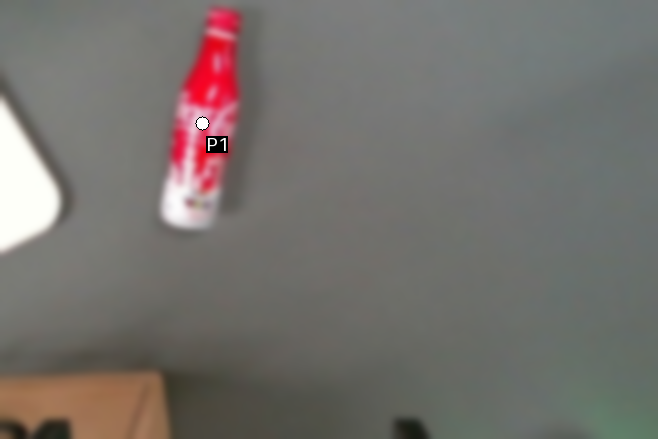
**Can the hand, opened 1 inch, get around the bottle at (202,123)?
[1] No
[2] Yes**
1

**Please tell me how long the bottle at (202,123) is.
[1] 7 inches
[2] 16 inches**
1

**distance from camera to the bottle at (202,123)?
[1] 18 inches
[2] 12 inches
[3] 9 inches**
1

